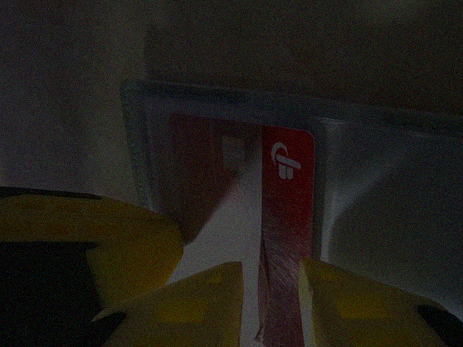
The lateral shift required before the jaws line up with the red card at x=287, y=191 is 5 millimetres to the right.
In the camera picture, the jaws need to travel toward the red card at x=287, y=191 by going up.
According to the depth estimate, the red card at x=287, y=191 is 94 millimetres from the camera.
